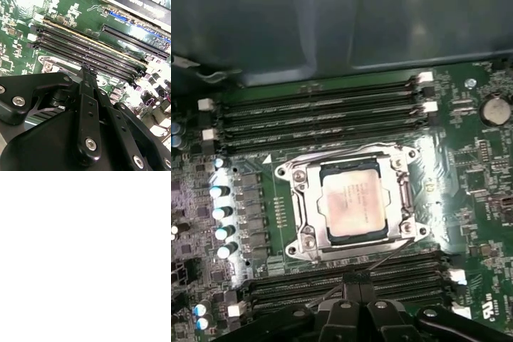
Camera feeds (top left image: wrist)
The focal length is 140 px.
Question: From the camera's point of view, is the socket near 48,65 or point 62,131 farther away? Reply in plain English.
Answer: The socket near 48,65, by depth.

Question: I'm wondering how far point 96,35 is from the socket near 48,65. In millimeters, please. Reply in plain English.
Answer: I'd say 73 millimeters.

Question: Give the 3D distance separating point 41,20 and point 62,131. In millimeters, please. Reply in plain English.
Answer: I get 124 millimeters.

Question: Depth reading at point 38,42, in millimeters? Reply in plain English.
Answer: It's 164 millimeters away.

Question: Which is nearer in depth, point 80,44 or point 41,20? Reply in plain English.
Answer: That would be point 41,20.

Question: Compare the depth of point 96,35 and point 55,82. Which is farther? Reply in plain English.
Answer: Point 96,35.

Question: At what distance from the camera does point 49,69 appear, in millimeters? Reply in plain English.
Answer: Its depth is about 191 millimeters.

